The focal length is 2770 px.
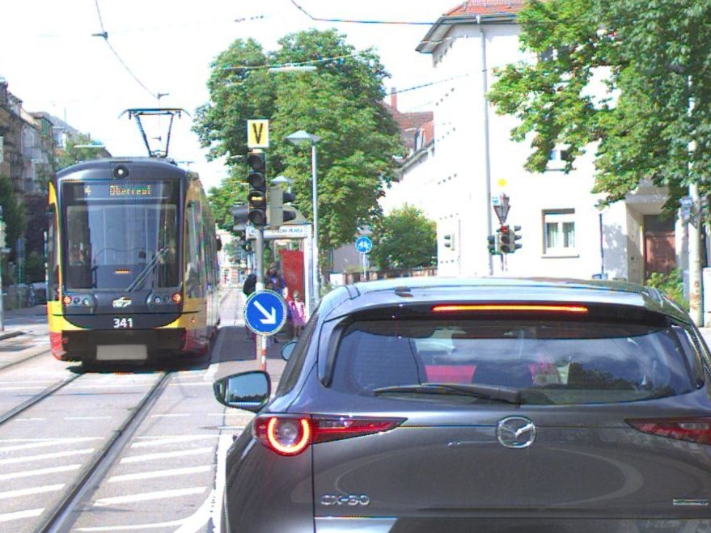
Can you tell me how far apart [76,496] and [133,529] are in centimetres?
270

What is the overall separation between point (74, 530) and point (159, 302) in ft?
89.4

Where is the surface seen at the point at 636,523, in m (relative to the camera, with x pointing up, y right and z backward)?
(-0.75, 0.82, -8.09)

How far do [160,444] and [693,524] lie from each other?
1697 cm

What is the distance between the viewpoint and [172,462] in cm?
2261

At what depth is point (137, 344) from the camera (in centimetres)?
4394

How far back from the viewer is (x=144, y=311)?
44.7m

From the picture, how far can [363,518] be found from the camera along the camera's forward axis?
814 centimetres

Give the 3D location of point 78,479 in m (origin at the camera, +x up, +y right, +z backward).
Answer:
(-1.58, -2.07, -20.80)

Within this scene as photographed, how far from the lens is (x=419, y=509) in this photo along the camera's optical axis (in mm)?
8081

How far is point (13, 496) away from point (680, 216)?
2351 inches

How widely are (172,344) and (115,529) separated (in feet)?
90.8

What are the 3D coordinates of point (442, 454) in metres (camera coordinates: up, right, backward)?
(-0.54, 0.25, -8.08)

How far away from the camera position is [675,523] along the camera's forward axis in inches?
318

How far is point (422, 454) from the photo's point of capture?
26.4ft

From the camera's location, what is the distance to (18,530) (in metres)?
16.8

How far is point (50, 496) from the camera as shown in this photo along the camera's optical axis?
19357 millimetres

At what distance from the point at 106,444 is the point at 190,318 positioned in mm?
19350
